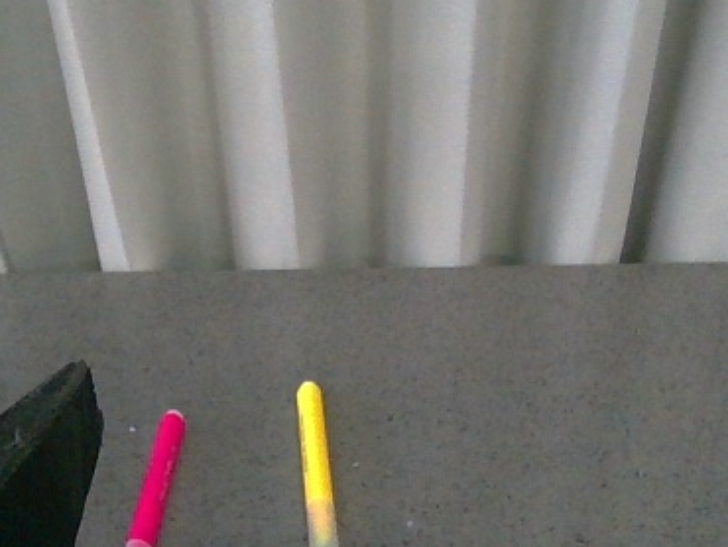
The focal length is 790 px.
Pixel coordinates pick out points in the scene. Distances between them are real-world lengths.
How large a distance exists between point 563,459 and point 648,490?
0.162 ft

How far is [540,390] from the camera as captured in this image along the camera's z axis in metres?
0.535

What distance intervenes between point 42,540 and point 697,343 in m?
0.562

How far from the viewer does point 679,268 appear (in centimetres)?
66.0

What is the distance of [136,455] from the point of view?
487mm

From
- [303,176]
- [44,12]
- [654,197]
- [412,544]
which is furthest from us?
[654,197]

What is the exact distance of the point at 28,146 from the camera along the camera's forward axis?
0.641 meters

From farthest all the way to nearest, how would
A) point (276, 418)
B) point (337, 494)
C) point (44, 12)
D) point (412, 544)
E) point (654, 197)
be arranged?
1. point (654, 197)
2. point (44, 12)
3. point (276, 418)
4. point (337, 494)
5. point (412, 544)

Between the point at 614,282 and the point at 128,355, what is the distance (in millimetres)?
386

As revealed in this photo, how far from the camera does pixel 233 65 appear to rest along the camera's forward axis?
581 mm

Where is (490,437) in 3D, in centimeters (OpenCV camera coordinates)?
(7.9, 10.1, 49.8)

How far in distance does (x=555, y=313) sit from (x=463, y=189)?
4.71 inches

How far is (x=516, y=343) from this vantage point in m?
0.580

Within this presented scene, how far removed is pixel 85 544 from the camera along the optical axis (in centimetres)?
43.1

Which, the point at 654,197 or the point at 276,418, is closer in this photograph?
the point at 276,418

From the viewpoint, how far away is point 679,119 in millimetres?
621

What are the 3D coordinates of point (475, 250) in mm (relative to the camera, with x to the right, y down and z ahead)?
(95, -20, 674)

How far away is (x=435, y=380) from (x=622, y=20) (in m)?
0.282

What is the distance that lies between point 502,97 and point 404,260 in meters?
0.168

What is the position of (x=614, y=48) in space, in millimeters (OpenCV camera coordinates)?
(179, -161, 554)

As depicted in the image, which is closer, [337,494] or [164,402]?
[337,494]

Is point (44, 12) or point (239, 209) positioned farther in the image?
point (239, 209)

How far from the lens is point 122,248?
0.657 metres
